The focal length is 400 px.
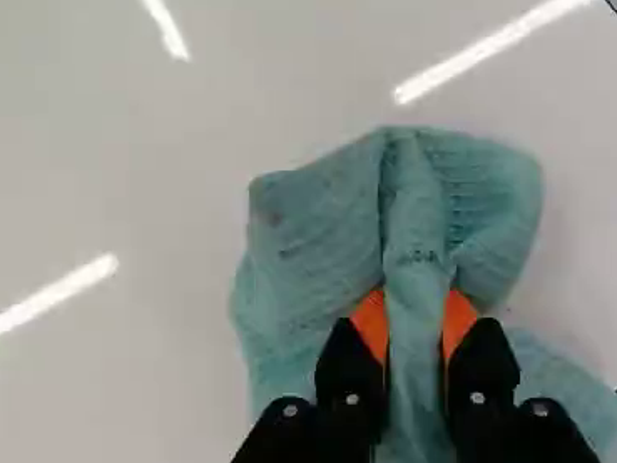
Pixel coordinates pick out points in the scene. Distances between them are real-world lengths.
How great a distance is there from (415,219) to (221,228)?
119 millimetres

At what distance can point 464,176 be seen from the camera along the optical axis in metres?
0.17

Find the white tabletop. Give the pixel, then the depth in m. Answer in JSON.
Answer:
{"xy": [81, 184], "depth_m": 0.265}

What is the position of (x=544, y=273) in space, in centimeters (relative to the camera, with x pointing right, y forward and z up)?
(12.4, 19.0, -2.2)

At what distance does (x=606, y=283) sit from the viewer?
0.18m

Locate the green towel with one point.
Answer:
(316, 228)

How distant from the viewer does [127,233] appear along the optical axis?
253mm

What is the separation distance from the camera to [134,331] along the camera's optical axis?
9.56 inches

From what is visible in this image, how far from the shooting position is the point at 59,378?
249mm

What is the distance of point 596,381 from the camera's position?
152mm

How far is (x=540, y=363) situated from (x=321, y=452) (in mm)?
108

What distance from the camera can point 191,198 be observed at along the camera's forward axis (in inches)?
9.74

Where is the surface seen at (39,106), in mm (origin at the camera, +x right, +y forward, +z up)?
(-153, 280, 73)

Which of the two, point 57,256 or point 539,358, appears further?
point 57,256

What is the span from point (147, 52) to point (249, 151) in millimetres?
89

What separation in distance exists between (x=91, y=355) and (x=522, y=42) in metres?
0.29

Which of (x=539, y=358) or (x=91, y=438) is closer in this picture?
(x=539, y=358)

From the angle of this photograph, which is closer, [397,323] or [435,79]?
[397,323]

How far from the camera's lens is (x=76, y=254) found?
25.8 centimetres
